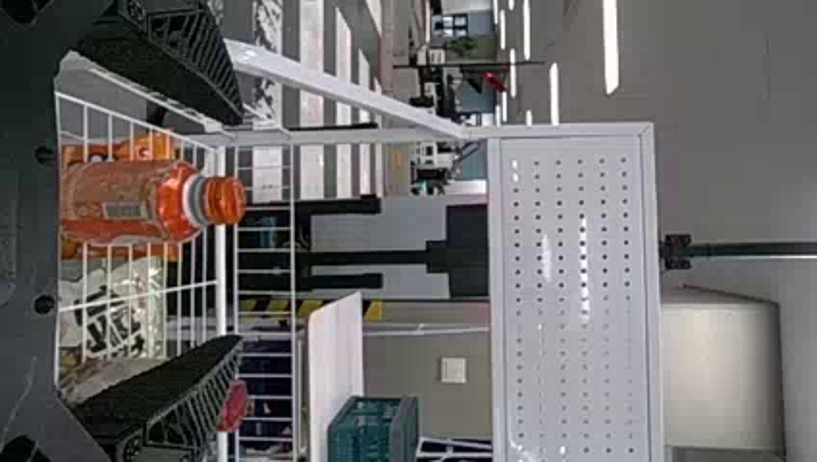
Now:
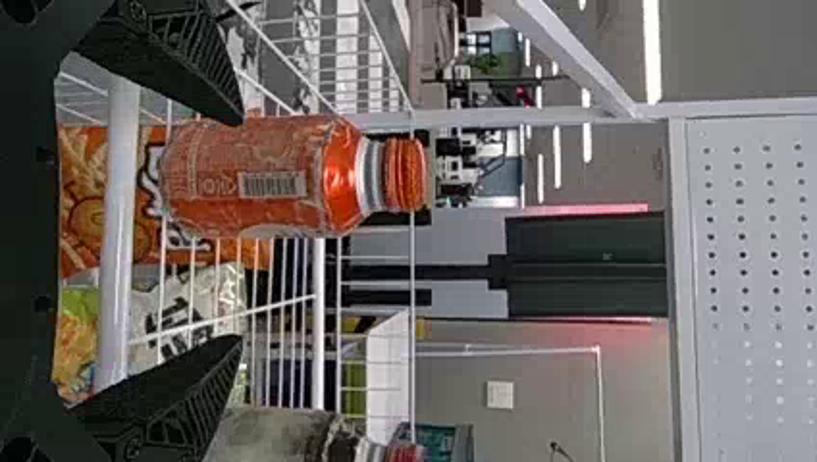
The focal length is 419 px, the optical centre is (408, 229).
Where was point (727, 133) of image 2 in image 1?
[530, 150]
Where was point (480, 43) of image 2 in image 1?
[457, 25]
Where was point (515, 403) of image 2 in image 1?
[468, 377]
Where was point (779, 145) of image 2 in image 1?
[567, 160]
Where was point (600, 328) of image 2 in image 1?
hidden
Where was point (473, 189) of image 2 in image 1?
[449, 173]
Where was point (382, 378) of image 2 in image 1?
[328, 355]
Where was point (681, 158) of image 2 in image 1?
[496, 170]
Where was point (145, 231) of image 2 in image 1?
hidden
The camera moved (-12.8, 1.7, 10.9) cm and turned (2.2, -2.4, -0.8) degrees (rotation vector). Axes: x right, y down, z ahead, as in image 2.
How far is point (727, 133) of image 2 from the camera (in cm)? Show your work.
Same point in image 1: (530, 150)
Lens distortion: small
Corrected for the turn = (530, 150) rotated by (-2.2, 2.4, 0.8) degrees = (549, 167)
Shift in x = 549 − 727 = -178 px
Pixels from centre = 549 − 408 = 141 px
Depth = (focal length × move right − pixels from centre × move ahead) ÷ shift = (419 × (-12.8) − 141 × 10.9) ÷ (-178) = (-5363.2 − 1536.9) ÷ (-178) = -6900.1 ÷ (-178) = 38.8 cm
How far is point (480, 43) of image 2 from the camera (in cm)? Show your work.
Same point in image 1: (457, 25)
Lens distortion: small
Corrected for the turn = (457, 25) rotated by (-2.2, 2.4, 0.8) degrees = (477, 44)
Shift in x = 477 − 480 = -3 px, too small to triangulate
Depth by eye ≈ 786.2 cm
